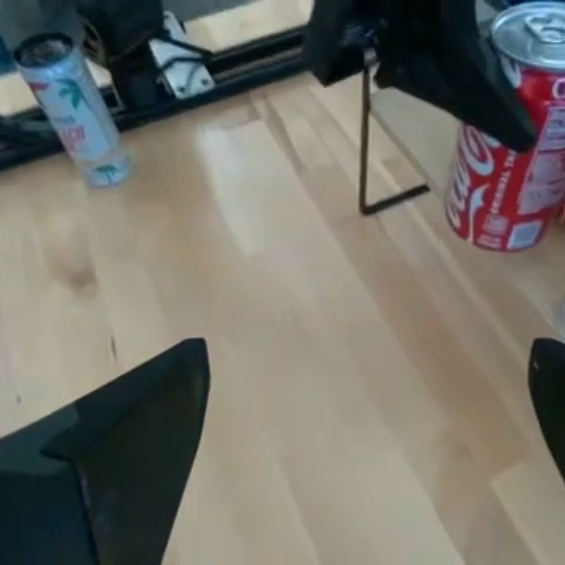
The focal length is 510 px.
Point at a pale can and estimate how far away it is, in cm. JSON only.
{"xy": [52, 65], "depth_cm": 44.8}
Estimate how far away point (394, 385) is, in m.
0.441
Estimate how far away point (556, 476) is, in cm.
39.6
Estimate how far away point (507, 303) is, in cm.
47.9
